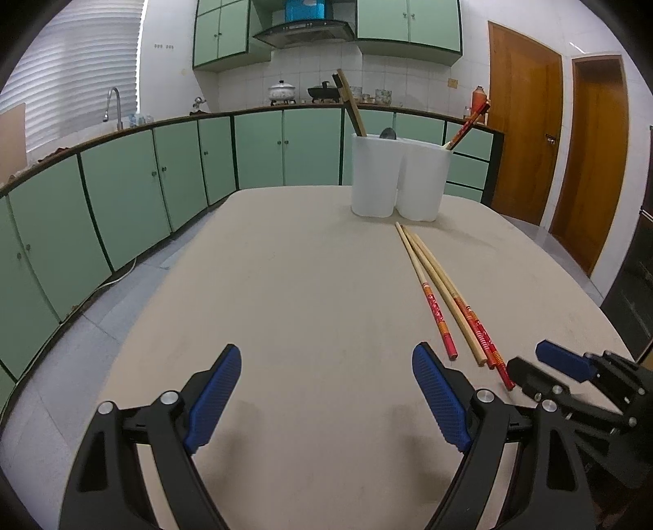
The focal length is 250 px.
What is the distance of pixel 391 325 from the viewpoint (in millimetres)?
193

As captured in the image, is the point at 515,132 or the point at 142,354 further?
the point at 515,132

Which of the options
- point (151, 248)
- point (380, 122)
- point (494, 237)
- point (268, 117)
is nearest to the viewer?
point (494, 237)

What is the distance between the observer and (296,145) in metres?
1.723

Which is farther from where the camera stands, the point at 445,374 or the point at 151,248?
the point at 151,248

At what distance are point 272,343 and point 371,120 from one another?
1.777m

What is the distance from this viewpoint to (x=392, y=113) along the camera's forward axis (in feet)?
4.652

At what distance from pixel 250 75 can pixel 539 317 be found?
2.843 meters

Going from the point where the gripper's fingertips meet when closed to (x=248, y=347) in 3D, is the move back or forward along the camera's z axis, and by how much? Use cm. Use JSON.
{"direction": "forward", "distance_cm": 4.1}

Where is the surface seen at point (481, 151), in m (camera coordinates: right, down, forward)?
(1.107, -0.900, 1.370)

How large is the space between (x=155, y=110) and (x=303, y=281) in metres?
2.229

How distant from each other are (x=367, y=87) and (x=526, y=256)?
2.187 m

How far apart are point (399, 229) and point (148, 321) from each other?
322 mm

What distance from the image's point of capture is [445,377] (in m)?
0.083

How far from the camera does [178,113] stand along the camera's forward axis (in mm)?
1582

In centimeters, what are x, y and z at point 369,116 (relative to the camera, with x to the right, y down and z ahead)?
(30.3, -112.1, 147.0)

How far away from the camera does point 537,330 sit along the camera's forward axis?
17.9 cm

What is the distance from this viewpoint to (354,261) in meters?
0.268

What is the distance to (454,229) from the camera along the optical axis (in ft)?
1.164

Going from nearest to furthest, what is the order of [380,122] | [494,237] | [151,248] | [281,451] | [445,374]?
[445,374] < [281,451] < [494,237] < [151,248] < [380,122]

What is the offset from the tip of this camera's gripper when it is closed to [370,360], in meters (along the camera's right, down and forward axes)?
(0.031, 0.023, 0.035)

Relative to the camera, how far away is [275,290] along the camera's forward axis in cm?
22.6

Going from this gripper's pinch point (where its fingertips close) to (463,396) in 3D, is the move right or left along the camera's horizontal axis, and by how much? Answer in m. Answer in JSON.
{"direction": "right", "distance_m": 0.049}

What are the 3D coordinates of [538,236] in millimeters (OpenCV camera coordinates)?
(1985, -385, 1698)

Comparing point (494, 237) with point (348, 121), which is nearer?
point (494, 237)

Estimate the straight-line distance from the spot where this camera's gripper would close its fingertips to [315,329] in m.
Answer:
0.059

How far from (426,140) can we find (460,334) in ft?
5.663
